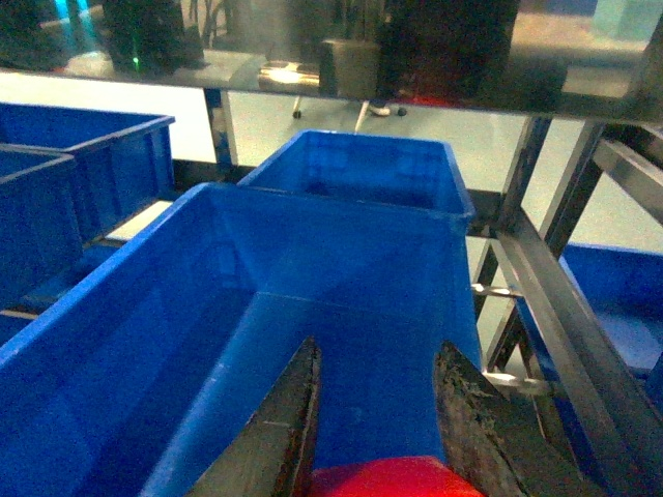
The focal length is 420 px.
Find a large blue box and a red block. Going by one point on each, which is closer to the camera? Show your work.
Large blue box: pixel (39, 238), depth ≈ 60.3 cm
Red block: pixel (401, 476), depth ≈ 7.6 cm
Comparison: 7.6 < 60.3
Closer: red block
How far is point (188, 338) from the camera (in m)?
0.52
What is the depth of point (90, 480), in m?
0.36
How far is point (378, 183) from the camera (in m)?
0.95
